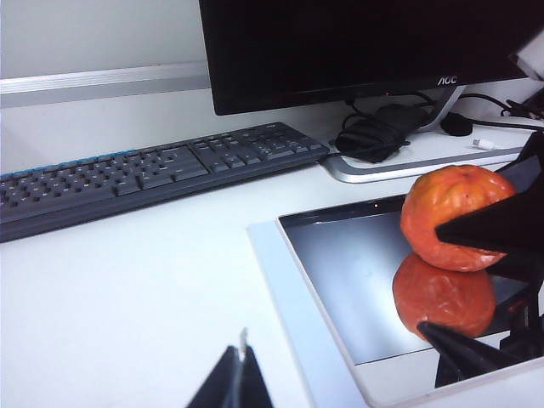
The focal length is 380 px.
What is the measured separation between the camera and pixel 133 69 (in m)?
0.512

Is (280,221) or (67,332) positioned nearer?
(67,332)

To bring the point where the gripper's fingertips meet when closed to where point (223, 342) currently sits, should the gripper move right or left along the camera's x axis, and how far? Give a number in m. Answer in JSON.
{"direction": "left", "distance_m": 0.025}

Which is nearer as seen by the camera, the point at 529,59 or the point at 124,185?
the point at 529,59

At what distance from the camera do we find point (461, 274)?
27.3 cm

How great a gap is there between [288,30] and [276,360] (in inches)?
11.94

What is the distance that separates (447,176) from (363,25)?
213 mm

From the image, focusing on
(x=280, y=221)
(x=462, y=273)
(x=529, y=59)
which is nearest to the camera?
(x=529, y=59)

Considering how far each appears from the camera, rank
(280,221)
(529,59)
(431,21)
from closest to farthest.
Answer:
(529,59) < (280,221) < (431,21)

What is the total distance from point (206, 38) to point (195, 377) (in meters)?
0.293

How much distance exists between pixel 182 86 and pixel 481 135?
1.366 ft

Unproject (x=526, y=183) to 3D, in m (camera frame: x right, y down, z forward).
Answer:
(0.178, -0.016, 0.280)

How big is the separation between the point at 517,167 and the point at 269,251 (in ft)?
0.640

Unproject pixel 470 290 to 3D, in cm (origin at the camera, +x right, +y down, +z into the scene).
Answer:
(12.9, 5.7, 26.1)

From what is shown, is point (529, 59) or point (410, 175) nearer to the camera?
point (529, 59)

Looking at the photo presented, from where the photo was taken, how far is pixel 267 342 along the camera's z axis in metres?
0.236

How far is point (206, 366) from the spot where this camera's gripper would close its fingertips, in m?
0.143

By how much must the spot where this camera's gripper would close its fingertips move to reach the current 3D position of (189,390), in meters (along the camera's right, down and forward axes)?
(-0.039, 0.063, 0.116)

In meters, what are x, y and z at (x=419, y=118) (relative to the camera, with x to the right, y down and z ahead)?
(0.190, -0.117, 0.525)

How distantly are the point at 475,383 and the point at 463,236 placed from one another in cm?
8.3

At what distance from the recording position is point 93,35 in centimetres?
49.0

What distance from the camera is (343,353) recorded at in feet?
0.736

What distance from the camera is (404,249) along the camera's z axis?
311 mm

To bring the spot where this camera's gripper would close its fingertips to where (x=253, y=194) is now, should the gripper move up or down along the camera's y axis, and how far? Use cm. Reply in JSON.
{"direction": "up", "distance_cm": 5.0}

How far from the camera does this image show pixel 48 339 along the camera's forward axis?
0.807ft

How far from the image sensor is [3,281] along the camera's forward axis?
0.982ft

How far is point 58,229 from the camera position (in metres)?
0.364
